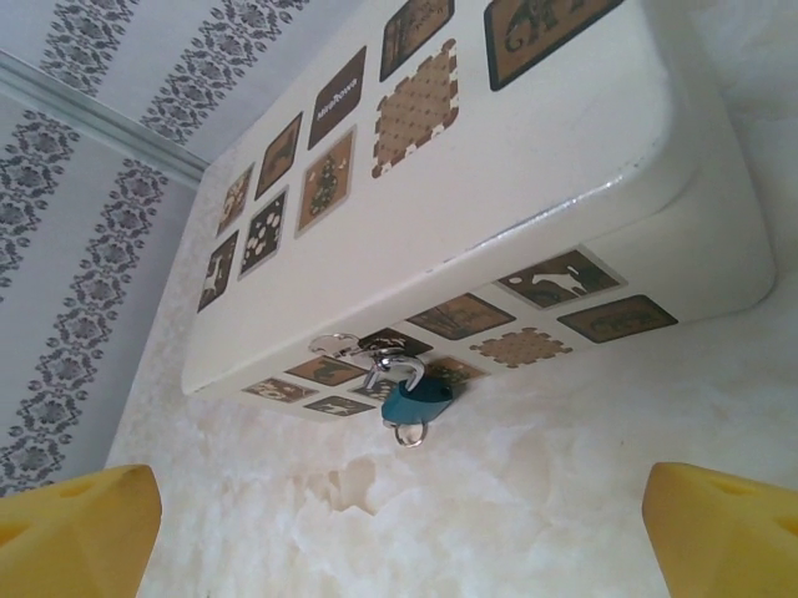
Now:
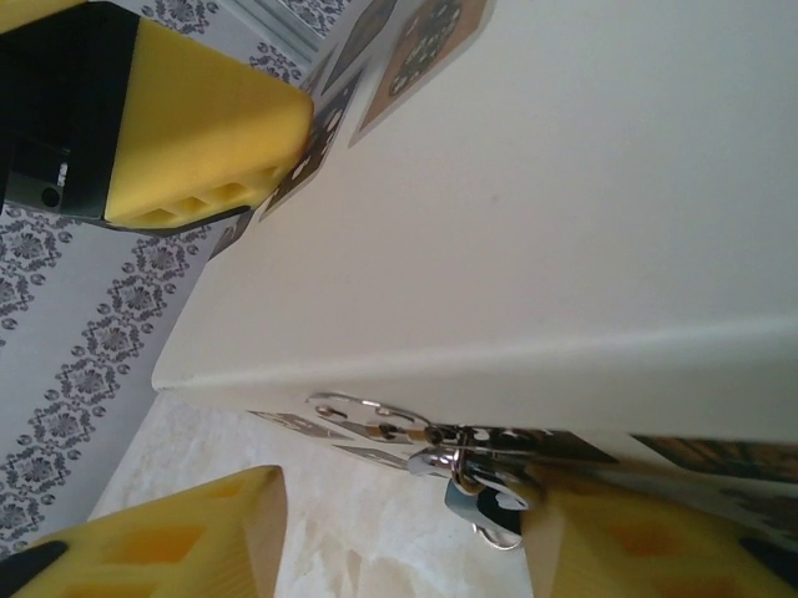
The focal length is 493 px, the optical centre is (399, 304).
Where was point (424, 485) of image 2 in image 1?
[364, 411]
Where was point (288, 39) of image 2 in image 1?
[151, 152]
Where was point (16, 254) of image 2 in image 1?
out of view
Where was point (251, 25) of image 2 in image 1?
[113, 146]
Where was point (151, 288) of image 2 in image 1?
[62, 399]
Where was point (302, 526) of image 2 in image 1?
[290, 483]
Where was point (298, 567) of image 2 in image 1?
[296, 506]
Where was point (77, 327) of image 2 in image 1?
out of view
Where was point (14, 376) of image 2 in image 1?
out of view
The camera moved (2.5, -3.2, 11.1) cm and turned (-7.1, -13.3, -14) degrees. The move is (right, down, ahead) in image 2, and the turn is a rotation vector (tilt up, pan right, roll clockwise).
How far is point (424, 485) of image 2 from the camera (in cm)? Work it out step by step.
Same point in image 1: (364, 411)
Lens distortion: small
With the camera's turn undone = (364, 411) rotated by (7.1, 13.3, 14) degrees = (460, 352)
Shift in y = 352 - 485 = -133 px
Pixels from centre = 352 - 304 = 48 px
Depth = (focal length × move down - pixels from centre × move ahead) / shift = (493 × (-3.2) - 48 × 11.1) / (-133) = (-1577.6 - 532.8) / (-133) = -2110.4 / (-133) = 15.9 cm
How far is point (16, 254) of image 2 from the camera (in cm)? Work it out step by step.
Same point in image 1: out of view, so can't triangulate
Depth ≈ 56.8 cm
